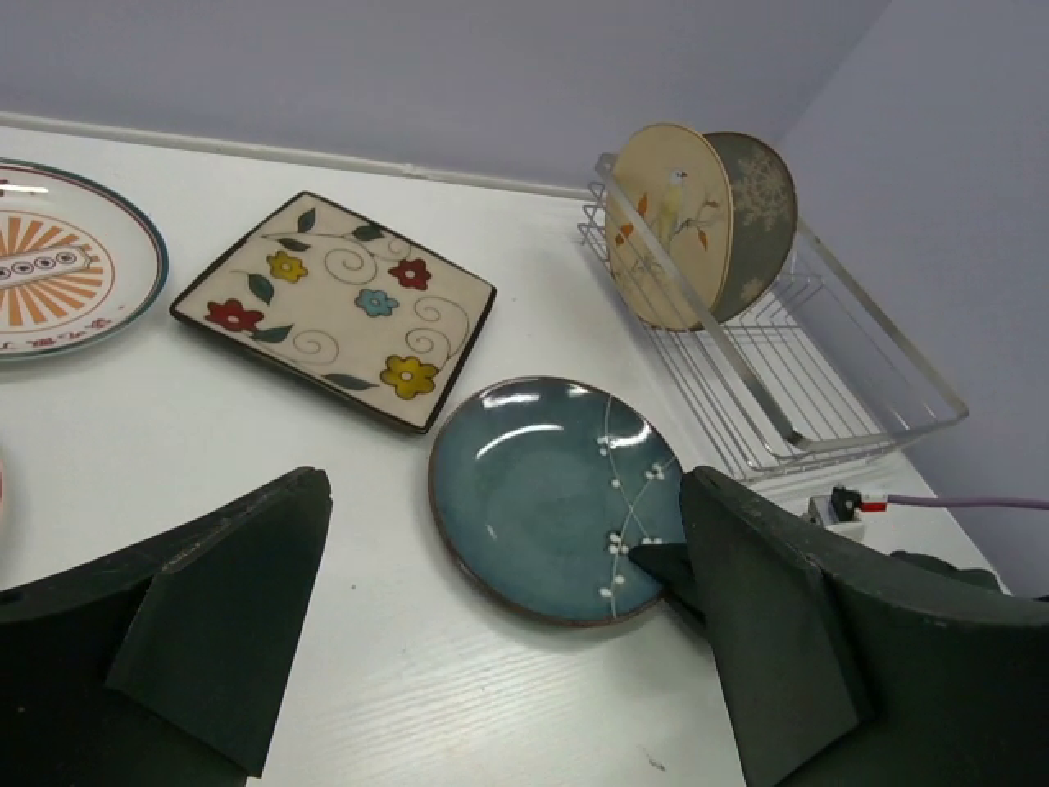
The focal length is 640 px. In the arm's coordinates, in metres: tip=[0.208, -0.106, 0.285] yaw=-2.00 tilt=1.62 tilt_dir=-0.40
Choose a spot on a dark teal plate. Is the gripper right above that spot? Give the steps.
Dark teal plate: pixel (551, 479)
Spot straight below the gripper: (316, 759)
Error right in the picture: about 0.140 m
Error up in the picture: about 0.218 m
Picture right, in the arm's axes = (cos(yaw), sin(yaw)) = (cos(-2.00), sin(-2.00)) = (-0.416, -0.909)
Picture up, in the arm's axes = (-sin(yaw), cos(yaw)) = (0.909, -0.416)
Move = error right * picture right + error up * picture up = 0.140 * (-0.416, -0.909) + 0.218 * (0.909, -0.416) = (0.140, -0.218) m
Target = tip + move = (0.208, -0.106) + (0.140, -0.218) = (0.348, -0.324) m
Length of the move = sqrt(0.140^2 + (-0.218)^2) = 0.259 m
Lined up (within 0.02 m)? 0.259 >= 0.02, so no
